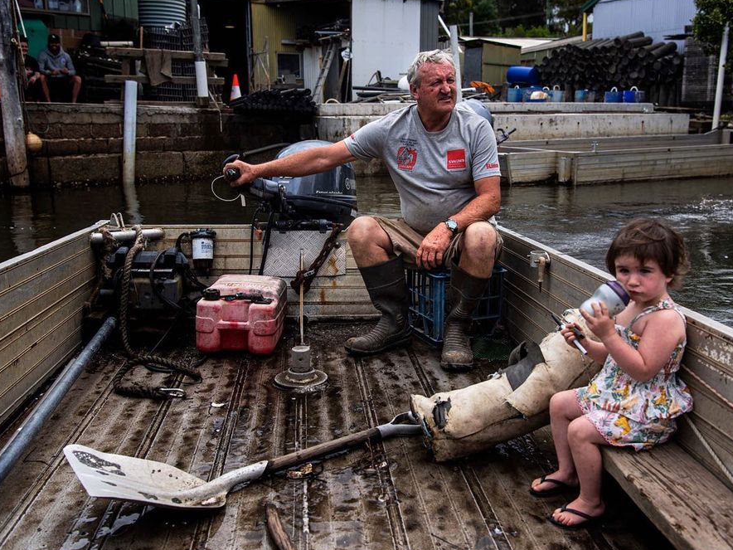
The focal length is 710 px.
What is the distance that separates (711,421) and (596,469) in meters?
0.38

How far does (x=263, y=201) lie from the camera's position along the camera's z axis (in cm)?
432

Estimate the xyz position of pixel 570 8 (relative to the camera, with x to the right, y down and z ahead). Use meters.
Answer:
(13.68, -17.88, 47.03)

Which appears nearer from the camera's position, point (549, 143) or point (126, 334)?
point (126, 334)

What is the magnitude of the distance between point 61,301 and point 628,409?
9.24ft

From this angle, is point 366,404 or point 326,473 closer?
point 326,473

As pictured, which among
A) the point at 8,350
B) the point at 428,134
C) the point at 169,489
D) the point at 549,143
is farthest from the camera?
the point at 549,143

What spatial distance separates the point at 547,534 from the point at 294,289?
8.28 feet

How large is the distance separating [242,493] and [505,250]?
2.23m

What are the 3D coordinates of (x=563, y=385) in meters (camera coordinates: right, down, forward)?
(0.70, 0.39, 2.50)

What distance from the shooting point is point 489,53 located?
30620 millimetres

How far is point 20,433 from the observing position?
8.69 feet

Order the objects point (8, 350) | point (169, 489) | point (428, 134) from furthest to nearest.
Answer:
point (428, 134) → point (8, 350) → point (169, 489)

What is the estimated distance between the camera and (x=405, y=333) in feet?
12.9

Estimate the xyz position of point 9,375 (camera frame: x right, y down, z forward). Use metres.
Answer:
(-1.50, 0.42, 3.04)

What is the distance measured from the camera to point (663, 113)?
66.7 feet

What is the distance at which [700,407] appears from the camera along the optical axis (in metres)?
2.12

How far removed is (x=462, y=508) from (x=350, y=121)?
14095 mm

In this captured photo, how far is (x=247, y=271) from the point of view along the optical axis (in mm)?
4444

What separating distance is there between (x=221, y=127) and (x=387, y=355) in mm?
12319

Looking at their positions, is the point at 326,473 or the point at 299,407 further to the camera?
the point at 299,407

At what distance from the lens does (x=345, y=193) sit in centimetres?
469

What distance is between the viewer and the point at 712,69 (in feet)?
73.2
